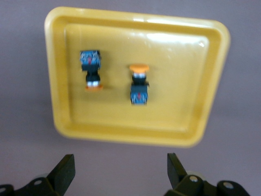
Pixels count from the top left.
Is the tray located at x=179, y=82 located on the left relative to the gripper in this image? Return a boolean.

False

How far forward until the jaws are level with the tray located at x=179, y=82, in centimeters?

Roughly 18.2 cm

